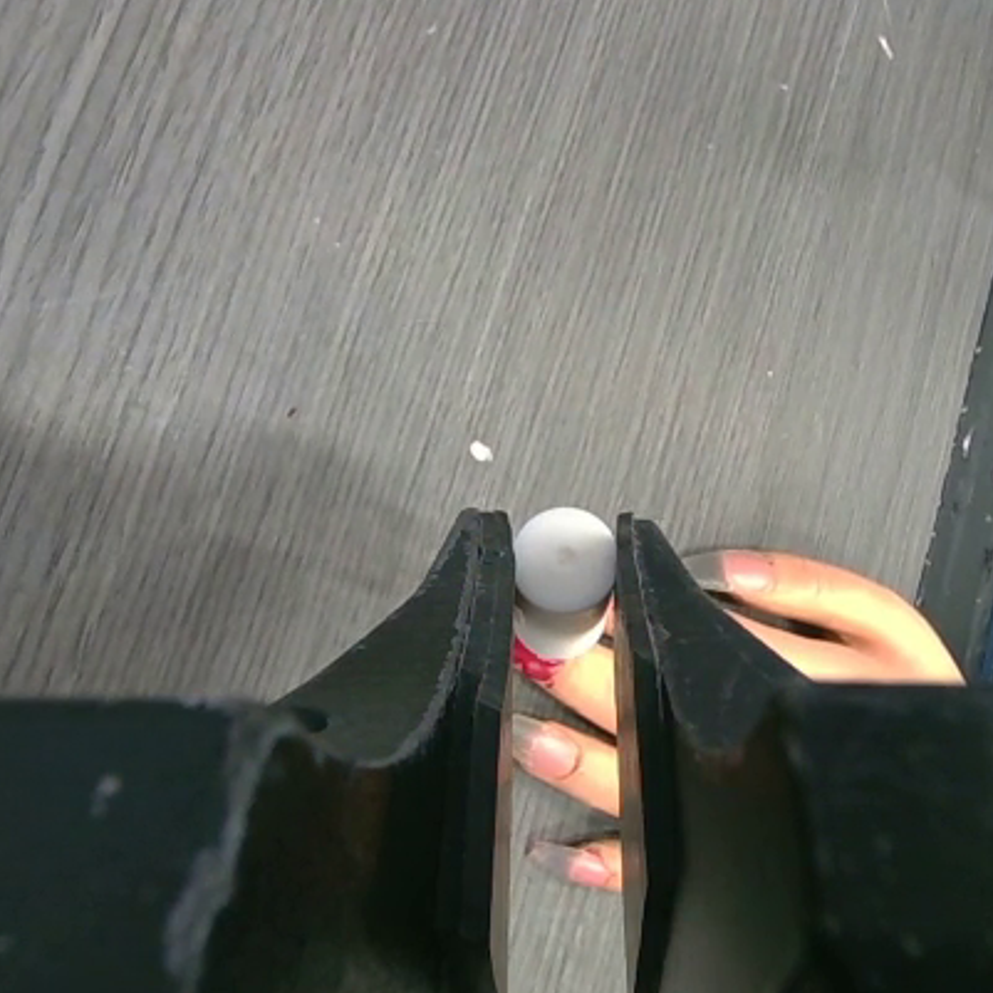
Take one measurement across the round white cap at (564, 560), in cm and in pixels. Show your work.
Actual span: about 1.4 cm
Edge pixels: (564, 508), (564, 612)
Span in the image = 612 - 508 = 104 px
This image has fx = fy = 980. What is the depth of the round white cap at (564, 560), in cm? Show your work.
Depth = focal length * actual span / span in the image = 980 * 1.4 / 104 = 13.2 cm
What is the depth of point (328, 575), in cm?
17.7
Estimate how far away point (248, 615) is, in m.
0.17
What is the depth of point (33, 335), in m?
0.14
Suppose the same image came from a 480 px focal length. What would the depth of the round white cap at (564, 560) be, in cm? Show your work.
Depth = focal length * actual span / span in the image = 480 * 1.4 / 104 = 6.5 cm
